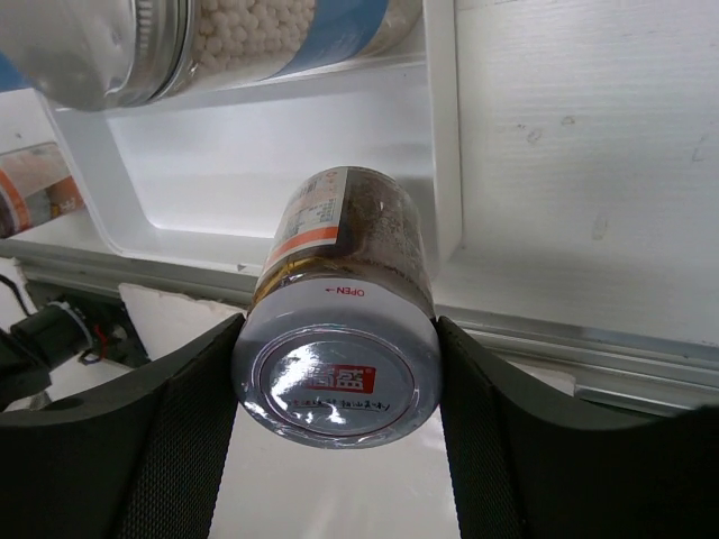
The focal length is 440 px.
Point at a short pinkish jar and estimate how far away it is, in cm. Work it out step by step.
Position in the image: (342, 270)
Edges: (251, 307), (433, 307)
Span in the image = 433 − 251 = 182 px
Actual span ≈ 5.2 cm
Depth = focal length × actual span / span in the image = 440 × 5.2 / 182 = 12.6 cm
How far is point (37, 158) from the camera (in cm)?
35.0
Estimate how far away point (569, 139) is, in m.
0.193
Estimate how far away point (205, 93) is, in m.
0.267
